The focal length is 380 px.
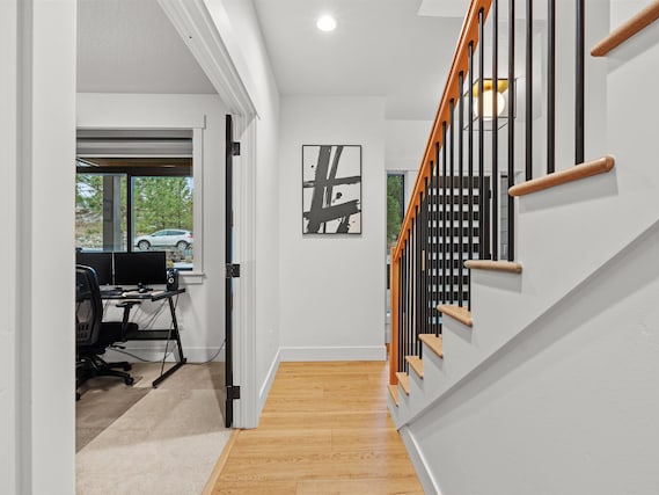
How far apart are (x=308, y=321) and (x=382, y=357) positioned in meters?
0.80

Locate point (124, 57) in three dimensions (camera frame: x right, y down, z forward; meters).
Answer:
(-1.59, -1.48, 3.00)

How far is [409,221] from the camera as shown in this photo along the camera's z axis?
226 cm

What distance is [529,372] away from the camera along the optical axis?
988mm

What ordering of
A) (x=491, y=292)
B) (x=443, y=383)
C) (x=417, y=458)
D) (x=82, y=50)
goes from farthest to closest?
1. (x=82, y=50)
2. (x=417, y=458)
3. (x=443, y=383)
4. (x=491, y=292)

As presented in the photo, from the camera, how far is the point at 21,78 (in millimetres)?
575

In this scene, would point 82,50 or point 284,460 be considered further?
point 82,50

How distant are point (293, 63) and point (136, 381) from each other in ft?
9.61

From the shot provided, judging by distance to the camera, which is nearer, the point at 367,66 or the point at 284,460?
the point at 284,460

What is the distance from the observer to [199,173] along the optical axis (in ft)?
12.2

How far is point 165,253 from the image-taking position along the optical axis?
3.72 meters

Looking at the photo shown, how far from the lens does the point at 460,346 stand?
132 centimetres

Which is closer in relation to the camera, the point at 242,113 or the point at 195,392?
the point at 242,113

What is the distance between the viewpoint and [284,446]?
2.14 m

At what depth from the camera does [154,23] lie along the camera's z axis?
8.38 feet

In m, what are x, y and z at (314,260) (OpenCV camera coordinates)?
(-0.15, 0.12, 3.77)

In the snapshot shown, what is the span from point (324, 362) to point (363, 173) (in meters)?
1.86

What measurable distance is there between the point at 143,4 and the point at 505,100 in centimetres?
285

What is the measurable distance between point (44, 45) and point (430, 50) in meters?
2.93

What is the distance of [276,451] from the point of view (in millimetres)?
2095

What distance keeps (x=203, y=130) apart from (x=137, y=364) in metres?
2.33

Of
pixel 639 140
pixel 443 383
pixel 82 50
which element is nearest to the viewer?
pixel 639 140

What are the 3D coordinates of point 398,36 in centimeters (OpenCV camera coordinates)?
(50, -153, 278)
